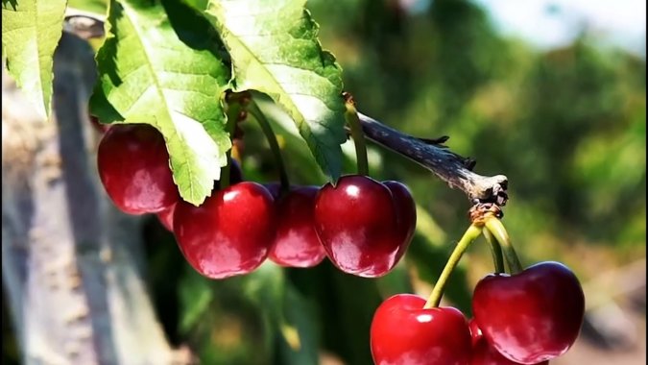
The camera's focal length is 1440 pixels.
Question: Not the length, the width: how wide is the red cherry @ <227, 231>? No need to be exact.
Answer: approximately 1 inch

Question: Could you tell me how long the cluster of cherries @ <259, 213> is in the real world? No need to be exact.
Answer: approximately 3 inches

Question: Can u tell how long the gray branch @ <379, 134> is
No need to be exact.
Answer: approximately 4 inches

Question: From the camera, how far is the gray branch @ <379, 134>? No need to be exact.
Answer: approximately 13 inches

